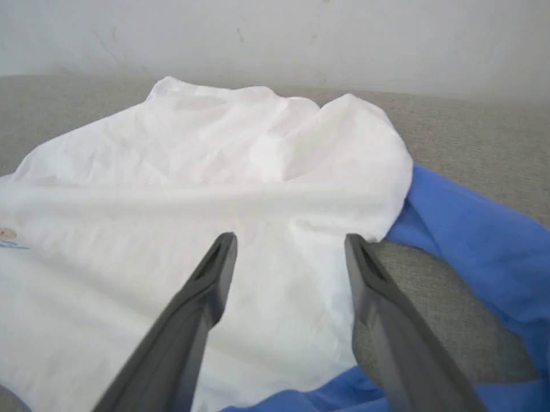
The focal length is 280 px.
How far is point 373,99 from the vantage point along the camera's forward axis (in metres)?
0.29

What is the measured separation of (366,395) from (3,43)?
2.780 ft

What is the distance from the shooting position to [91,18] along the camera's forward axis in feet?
1.48

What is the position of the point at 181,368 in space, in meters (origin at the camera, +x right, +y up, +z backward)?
(-0.021, -0.036, -0.063)

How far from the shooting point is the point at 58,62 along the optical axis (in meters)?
0.57

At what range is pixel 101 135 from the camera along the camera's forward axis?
11.04 inches

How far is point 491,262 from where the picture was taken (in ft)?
0.46

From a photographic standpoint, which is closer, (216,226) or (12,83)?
(216,226)

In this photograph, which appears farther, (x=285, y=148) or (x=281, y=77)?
(x=281, y=77)

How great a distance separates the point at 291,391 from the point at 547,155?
263 mm

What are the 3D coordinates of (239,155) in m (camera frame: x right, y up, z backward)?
(-0.030, 0.043, -0.248)

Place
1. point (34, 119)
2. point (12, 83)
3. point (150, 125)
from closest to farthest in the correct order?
point (150, 125) < point (34, 119) < point (12, 83)

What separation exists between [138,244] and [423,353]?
20.0cm

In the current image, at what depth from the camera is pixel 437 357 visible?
60 mm

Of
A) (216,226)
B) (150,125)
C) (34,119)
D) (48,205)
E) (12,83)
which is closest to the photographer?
(216,226)

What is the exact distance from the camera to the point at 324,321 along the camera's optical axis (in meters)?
0.17

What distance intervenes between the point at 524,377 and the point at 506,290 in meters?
0.05

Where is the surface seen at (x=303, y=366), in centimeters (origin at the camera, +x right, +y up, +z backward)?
(1.6, -8.8, -15.5)

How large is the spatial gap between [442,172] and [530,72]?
0.797 feet

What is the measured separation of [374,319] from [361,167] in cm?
14.1

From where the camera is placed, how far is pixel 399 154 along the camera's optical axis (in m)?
0.20

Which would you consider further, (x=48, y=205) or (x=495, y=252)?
(x=48, y=205)

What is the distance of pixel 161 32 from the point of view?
434 millimetres
